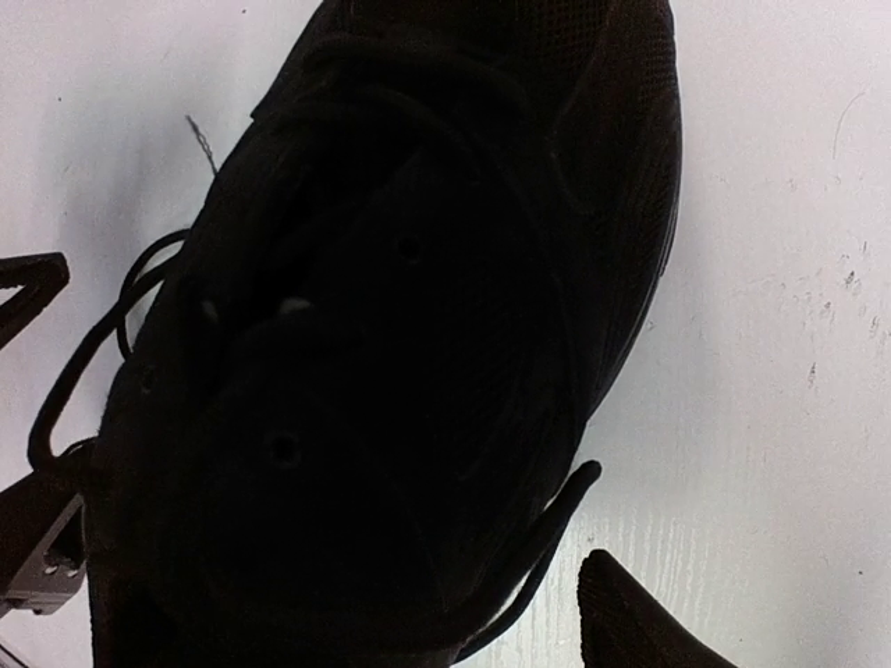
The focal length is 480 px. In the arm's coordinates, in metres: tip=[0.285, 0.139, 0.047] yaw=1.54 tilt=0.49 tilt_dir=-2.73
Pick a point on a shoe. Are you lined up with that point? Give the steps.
Shoe: at (394, 319)
Going straight down, the gripper lands at: (479, 492)
Gap right in the image: about 0.000 m
Gap up in the image: about 0.054 m
Image right, in the arm's axes = (cos(yaw), sin(yaw)) = (cos(1.54), sin(1.54)) = (0.031, 1.000)
Image up, in the arm's axes = (-sin(yaw), cos(yaw)) = (-1.000, 0.031)
Move = gap right * image right + gap up * image up = 0.000 * (0.031, 1.000) + 0.054 * (-1.000, 0.031) = (-0.054, 0.002) m
Goal = tip + move = (0.285, 0.139) + (-0.054, 0.002) = (0.231, 0.141) m
Distance to move = sqrt((-0.054)^2 + 0.002^2) = 0.054 m
Lined up (within 0.02 m)? 0.054 >= 0.02, so no
